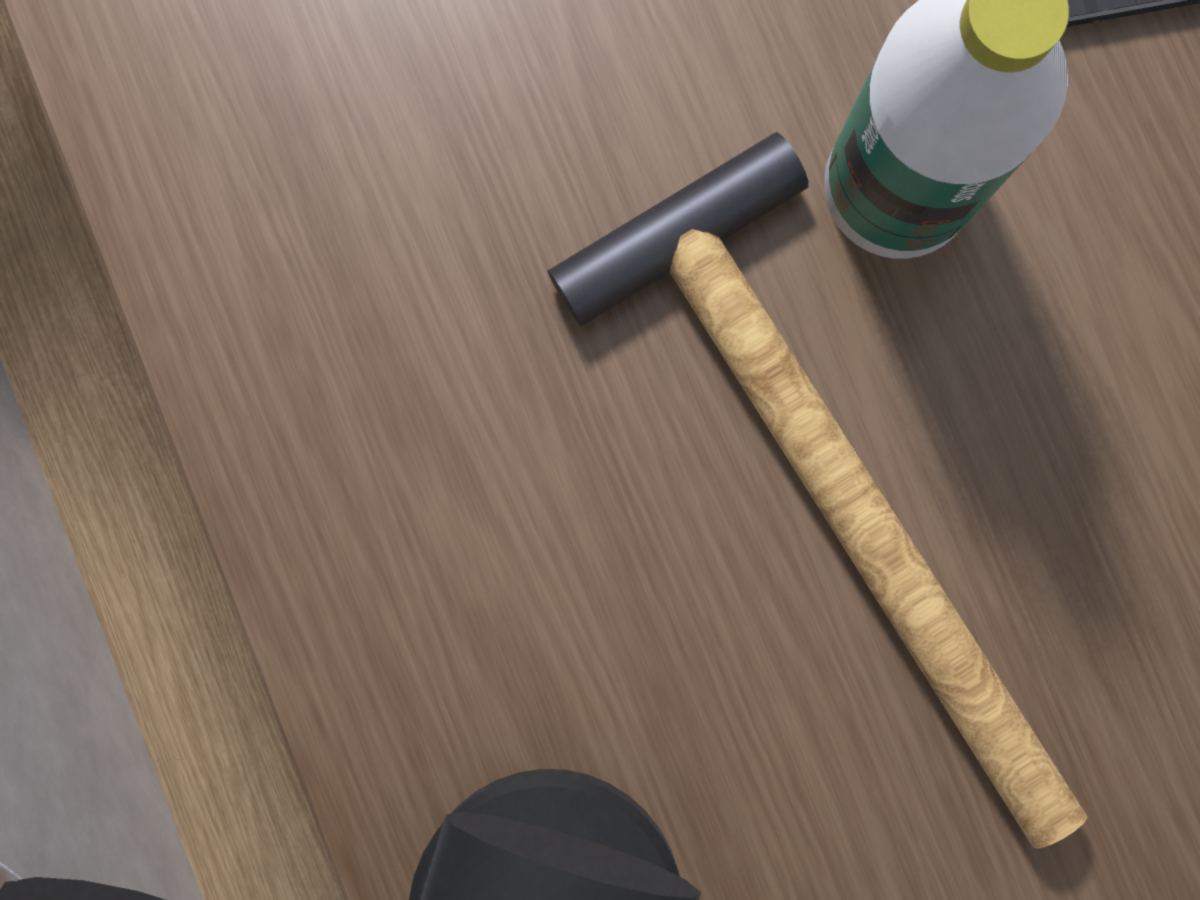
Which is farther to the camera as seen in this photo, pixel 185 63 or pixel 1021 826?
pixel 185 63

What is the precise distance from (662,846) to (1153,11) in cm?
40.5

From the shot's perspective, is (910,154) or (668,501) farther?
(668,501)

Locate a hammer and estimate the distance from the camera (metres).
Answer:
(820,453), 0.670 metres

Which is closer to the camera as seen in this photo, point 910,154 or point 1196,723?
point 910,154

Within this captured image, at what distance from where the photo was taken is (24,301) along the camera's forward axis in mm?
1468

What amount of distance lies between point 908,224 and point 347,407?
0.239m

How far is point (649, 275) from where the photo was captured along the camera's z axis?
2.239 ft

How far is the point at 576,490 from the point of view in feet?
2.277

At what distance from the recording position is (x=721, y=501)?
27.30 inches

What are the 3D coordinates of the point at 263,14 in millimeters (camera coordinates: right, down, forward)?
(-143, -185, 714)

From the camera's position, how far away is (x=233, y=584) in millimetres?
690

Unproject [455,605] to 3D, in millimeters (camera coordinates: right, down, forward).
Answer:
(-59, 64, 689)

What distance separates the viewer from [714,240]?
682 millimetres

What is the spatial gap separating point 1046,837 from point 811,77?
0.325 metres

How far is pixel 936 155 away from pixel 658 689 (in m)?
0.249

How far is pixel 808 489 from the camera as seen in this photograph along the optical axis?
679 mm

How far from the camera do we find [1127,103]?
2.328 ft
